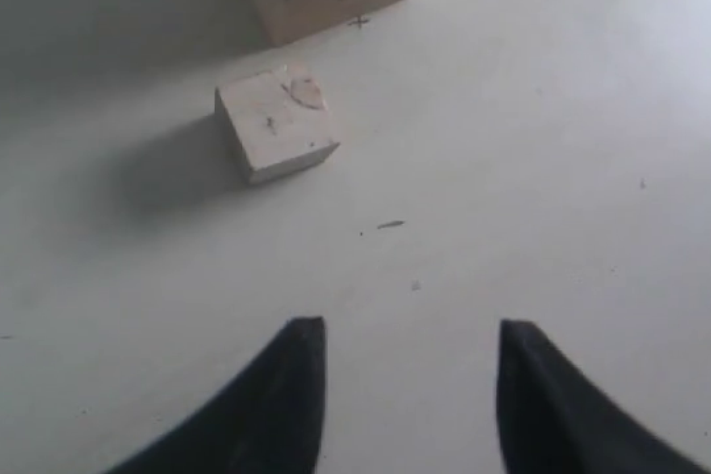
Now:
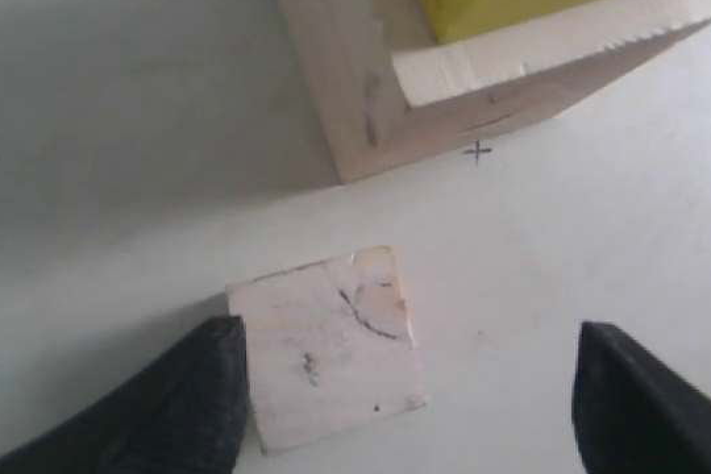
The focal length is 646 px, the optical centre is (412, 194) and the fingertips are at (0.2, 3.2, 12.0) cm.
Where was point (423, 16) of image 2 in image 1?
out of view
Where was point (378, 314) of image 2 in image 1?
[305, 96]
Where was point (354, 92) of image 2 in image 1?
out of view
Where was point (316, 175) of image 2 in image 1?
[258, 43]
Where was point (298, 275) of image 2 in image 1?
[256, 77]
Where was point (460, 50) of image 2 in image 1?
out of view
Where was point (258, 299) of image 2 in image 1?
[236, 90]
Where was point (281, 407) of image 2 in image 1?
[258, 145]
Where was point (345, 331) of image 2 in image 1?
[288, 106]
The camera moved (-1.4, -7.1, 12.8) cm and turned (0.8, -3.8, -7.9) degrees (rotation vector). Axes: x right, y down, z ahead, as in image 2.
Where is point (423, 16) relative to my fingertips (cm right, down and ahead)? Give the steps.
In image 1: out of view, so can't triangulate
Depth ~ 12.4 cm
Right of the camera = (x - centre x) * depth / focal length = (423 - 412) * 12.4 / 646 = 0.2 cm
Down from the camera = (y - centre y) * depth / focal length = (16 - 194) * 12.4 / 646 = -3.4 cm
From the fingertips = (right, down, depth) - fingertips = (0.2, -3.4, 12.4) - (0.2, 3.2, 12.0) = (0.0, -6.6, 0.4) cm
Between the fingers? no
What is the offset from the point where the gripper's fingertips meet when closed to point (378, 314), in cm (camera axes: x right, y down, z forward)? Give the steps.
In image 1: (305, 96)
Lens distortion: small
Corrected for the turn = (305, 96) rotated by (-0.8, 3.8, 7.9) degrees = (362, 95)
Disparity in y = 95 - 314 = -219 px
Pixels from centre = 95 - 194 = -99 px
Depth = (focal length * move down - pixels from centre * move ahead) / disparity = (646 * (-7.1) - (-99) * 12.8) / (-219) = (-4586.6 - (-1267.2)) / (-219) = -3319.4 / (-219) = 15.2 cm
Right of the camera = (x - centre x) * depth / focal length = (378 - 412) * 15.2 / 646 = -0.8 cm
Down from the camera = (y - centre y) * depth / focal length = (314 - 194) * 15.2 / 646 = 2.8 cm
From the fingertips = (right, down, depth) - fingertips = (-0.8, 2.8, 15.2) - (0.2, 3.2, 12.0) = (-1.0, -0.4, 3.2) cm
Between the fingers? no
